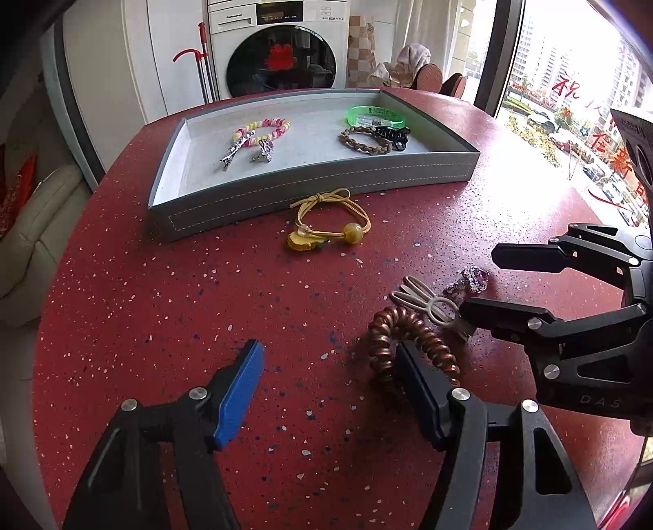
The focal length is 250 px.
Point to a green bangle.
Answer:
(376, 115)

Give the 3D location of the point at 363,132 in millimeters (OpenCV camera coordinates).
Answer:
(40, -170, 255)

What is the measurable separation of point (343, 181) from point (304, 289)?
88mm

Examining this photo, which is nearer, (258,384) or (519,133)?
(258,384)

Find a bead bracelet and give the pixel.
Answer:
[265,126]

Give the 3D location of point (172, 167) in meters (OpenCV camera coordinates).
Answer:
(-0.153, -0.109, 0.193)

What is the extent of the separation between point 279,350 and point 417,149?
0.251 metres

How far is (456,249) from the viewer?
0.168 m

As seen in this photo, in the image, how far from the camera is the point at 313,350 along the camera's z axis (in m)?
0.127

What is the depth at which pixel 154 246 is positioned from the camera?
164 mm

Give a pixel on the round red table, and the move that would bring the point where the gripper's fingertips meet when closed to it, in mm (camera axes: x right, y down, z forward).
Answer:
(163, 306), offset (-107, -17, 6)

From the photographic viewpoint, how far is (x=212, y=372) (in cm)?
11.7

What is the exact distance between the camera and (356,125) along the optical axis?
262 millimetres

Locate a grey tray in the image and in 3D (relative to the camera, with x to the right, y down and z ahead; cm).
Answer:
(327, 186), at (-0.2, -6.8, 17.6)

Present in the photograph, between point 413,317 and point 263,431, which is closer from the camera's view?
point 263,431

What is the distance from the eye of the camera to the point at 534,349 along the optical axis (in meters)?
0.081

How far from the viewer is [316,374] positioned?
0.120m

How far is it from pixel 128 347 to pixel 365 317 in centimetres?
15.2

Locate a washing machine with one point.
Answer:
[282, 49]

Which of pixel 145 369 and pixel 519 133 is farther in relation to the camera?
pixel 519 133

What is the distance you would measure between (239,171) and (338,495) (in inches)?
9.99

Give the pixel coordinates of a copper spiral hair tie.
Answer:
[430,343]

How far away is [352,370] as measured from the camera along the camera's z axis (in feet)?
0.397
